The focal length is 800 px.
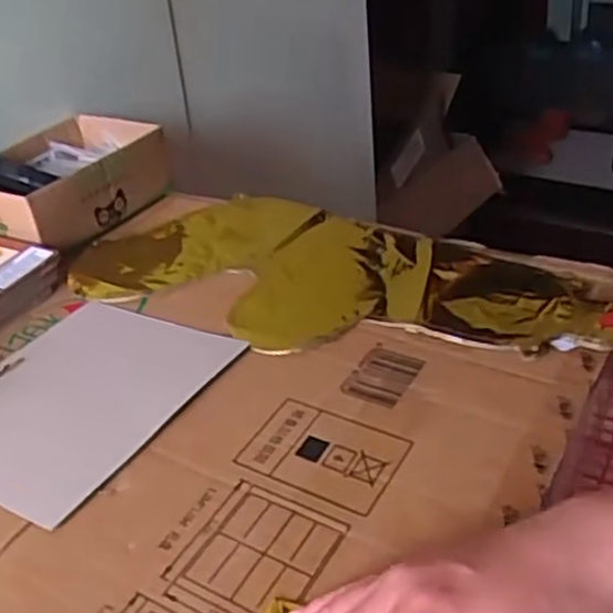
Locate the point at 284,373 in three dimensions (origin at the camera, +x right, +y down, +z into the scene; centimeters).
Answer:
(-1.6, 4.6, 55.8)

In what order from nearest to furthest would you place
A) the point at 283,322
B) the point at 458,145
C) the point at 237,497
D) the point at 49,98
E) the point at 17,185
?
the point at 237,497, the point at 283,322, the point at 17,185, the point at 49,98, the point at 458,145

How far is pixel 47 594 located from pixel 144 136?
0.509 metres

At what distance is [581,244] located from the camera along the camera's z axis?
2468 mm

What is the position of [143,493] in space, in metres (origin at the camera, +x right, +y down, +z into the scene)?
(-0.096, 0.110, 0.474)

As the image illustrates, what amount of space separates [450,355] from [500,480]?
120 millimetres

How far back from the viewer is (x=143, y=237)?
29.59 inches

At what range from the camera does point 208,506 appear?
463mm

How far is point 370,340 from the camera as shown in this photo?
58.6 cm

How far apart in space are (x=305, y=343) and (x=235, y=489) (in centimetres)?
14.6

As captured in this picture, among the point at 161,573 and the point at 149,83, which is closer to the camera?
the point at 161,573

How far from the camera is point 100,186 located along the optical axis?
0.753 m

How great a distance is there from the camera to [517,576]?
1.059ft

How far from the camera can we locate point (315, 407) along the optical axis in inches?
20.79

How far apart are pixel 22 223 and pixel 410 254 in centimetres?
35.1

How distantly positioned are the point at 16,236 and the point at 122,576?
1.328 ft

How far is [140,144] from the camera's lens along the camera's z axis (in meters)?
0.804

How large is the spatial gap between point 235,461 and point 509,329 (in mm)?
223

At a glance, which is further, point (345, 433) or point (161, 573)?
point (345, 433)

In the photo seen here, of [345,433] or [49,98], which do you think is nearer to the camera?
[345,433]

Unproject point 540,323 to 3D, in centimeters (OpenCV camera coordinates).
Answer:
(16.7, 1.2, 58.4)

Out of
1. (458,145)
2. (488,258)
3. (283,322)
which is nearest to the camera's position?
(283,322)

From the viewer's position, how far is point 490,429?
505 mm
